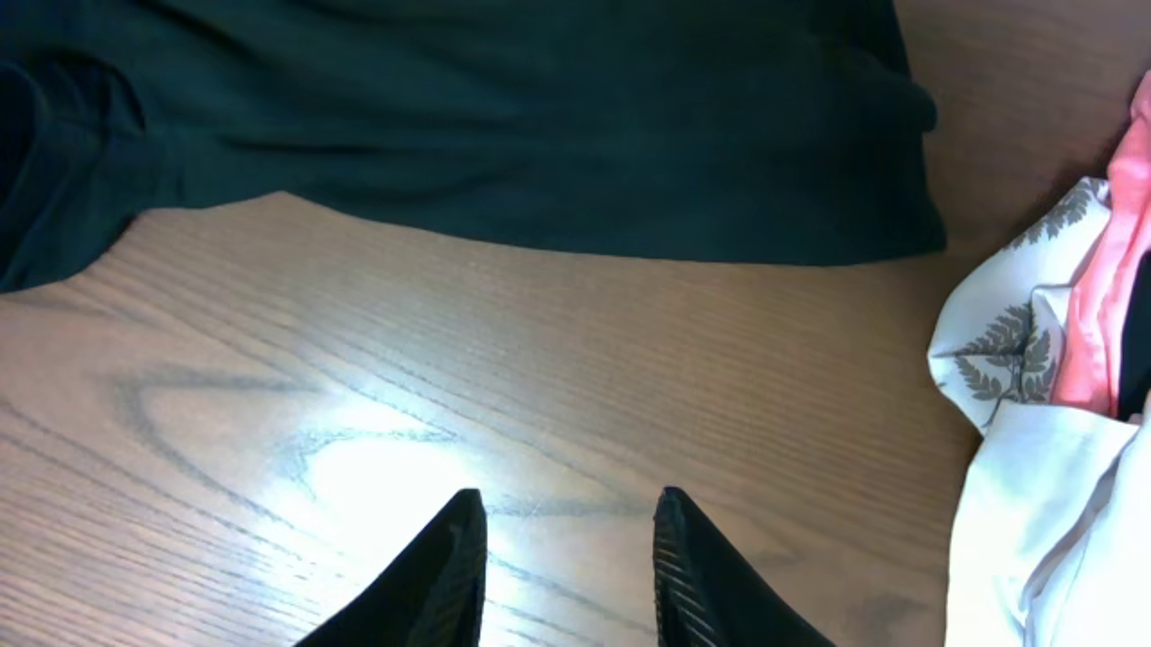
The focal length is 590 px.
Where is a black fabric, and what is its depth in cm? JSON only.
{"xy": [1137, 324], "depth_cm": 28.3}
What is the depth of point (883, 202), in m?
0.311
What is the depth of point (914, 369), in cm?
31.6
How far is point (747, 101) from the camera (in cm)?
30.7
